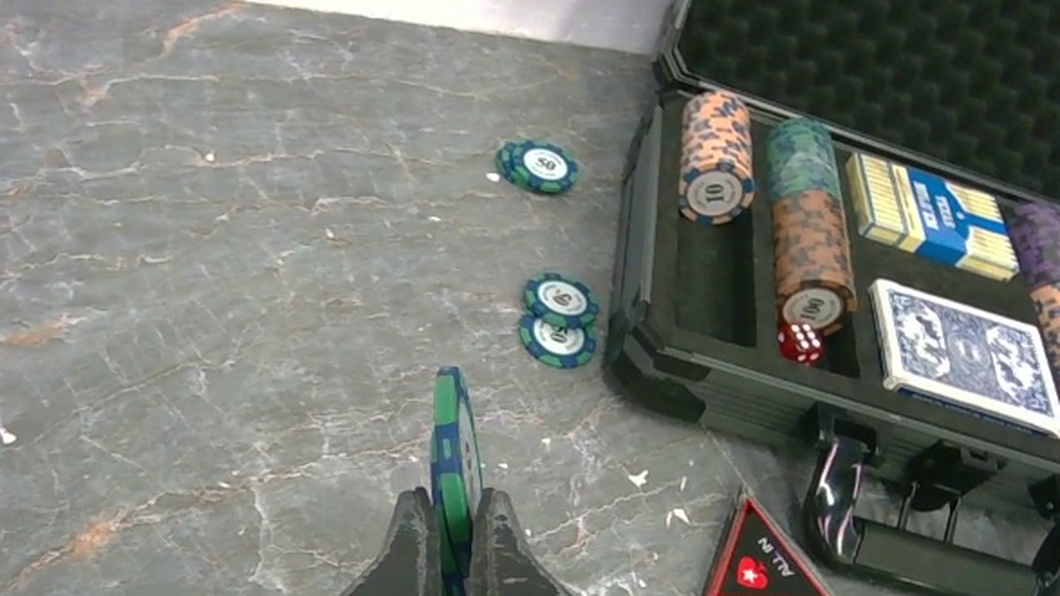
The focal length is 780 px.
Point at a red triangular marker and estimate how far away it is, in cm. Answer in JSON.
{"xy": [761, 578], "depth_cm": 34.1}
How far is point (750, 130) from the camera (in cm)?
45.0
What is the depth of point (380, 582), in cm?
9.9
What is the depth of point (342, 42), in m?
0.496
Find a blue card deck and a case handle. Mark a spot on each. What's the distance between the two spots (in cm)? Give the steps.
Blue card deck: pixel (963, 356), depth ≈ 37.2 cm
Case handle: pixel (867, 548), depth ≈ 34.5 cm
Gap in the image plane ≈ 10.6 cm
Depth gap = 37.2 - 34.5 = 2.7 cm
Distance = √(gap in the image plane² + depth gap²) = √(10.6² + 2.7²) = 10.9 cm
